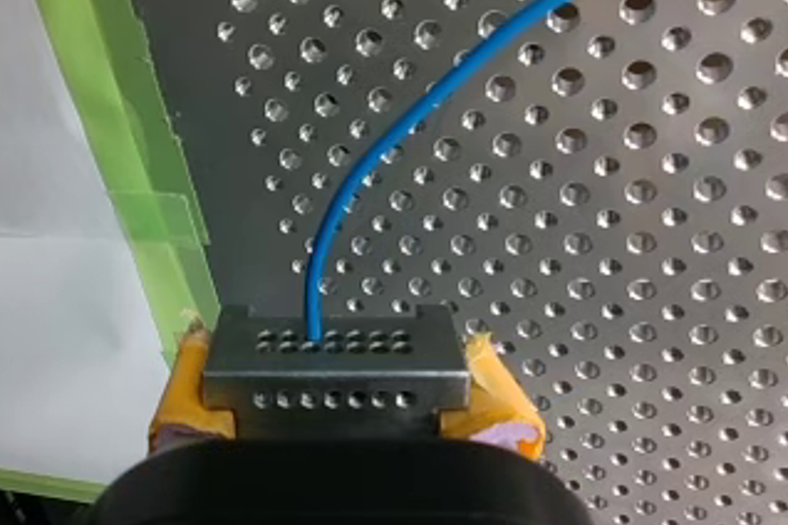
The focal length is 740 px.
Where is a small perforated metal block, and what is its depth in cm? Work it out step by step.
Position in the image: (338, 355)
Opposite edges: (204, 373), (466, 370)
Apparent size = sqrt((466 - 204)**2 + (373 - 370)**2) = 262 px
Real size ~ 4.0 cm
Distance from the camera = focal length * real size / apparent size = 740 * 4.0 / 262 = 11.3 cm
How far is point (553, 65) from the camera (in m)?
0.229
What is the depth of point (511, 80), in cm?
24.0
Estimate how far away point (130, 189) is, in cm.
31.8
